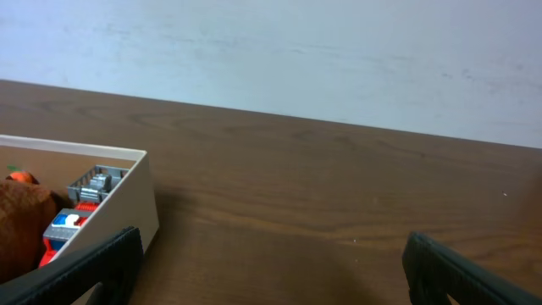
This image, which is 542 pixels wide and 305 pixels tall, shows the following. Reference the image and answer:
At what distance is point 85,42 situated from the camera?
0.586 metres

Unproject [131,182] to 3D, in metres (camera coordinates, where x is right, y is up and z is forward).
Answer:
(-0.119, -0.027, 0.238)

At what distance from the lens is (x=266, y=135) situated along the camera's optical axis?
0.523 m

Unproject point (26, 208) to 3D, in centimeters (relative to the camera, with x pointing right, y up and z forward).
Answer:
(-20.4, -4.9, 23.0)

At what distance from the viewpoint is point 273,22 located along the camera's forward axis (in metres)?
0.522

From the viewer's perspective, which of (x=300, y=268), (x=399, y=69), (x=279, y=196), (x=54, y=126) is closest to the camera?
(x=300, y=268)

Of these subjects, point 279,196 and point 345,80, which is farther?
point 345,80

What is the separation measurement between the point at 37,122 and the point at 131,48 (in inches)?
8.91

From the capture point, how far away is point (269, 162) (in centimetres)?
44.7

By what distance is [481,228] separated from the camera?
356 mm

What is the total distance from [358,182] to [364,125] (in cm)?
22.1

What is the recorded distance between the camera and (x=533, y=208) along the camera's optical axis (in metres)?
0.404

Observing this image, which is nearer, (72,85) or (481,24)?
(481,24)

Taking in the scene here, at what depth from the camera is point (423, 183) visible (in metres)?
0.435

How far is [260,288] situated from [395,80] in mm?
475

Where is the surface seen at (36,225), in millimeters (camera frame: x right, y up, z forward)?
(-197, -63, 231)

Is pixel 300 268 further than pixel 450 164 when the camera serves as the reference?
No

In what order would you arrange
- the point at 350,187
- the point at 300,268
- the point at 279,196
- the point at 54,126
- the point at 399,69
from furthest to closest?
the point at 399,69 → the point at 54,126 → the point at 350,187 → the point at 279,196 → the point at 300,268

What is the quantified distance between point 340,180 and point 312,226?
11.3cm

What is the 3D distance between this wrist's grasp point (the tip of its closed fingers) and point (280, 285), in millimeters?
194

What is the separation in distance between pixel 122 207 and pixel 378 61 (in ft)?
1.663

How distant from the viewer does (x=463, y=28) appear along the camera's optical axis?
490mm

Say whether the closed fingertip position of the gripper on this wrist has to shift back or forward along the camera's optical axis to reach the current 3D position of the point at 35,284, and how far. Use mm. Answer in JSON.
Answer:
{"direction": "back", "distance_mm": 38}

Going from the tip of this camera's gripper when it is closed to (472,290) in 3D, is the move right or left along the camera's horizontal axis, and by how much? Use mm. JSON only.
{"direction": "right", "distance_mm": 48}

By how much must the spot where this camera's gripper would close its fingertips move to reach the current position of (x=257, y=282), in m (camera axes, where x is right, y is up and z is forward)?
(-0.011, -0.092, 0.170)

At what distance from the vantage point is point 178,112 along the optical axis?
1.894ft

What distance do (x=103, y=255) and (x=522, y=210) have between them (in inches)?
20.90
